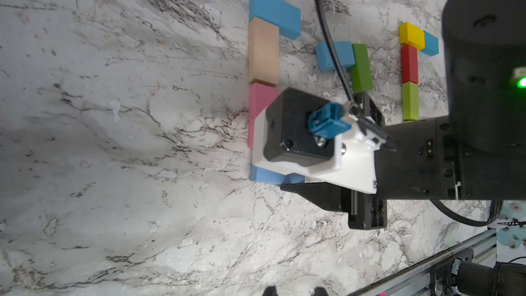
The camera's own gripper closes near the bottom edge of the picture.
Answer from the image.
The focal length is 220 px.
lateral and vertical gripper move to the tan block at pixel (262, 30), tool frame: 1 inch left and 4 inches up
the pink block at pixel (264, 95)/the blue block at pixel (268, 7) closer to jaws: The pink block
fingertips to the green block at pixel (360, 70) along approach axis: 11 inches
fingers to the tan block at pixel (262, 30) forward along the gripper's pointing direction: 8 inches
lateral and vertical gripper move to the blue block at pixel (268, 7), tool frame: 1 inch to the left, then 5 inches up
